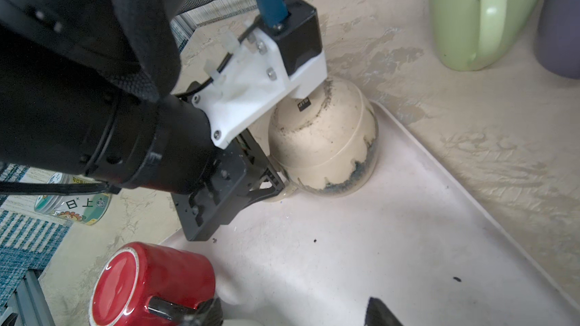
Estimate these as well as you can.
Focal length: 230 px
Which one, the light green ceramic mug at (471, 44) or the purple mug at (566, 41), is not the leftmost of the two? -> the purple mug
If the frame were rotated by one half-turn, where would the purple mug at (566, 41) sit relative to the light green ceramic mug at (471, 44), right or left? -> left
Which direction, right or left, would you tug the handle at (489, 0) to get it nearer the middle of the image? -> left
Would the handle survive a crop that discards the left half of the image? -> yes
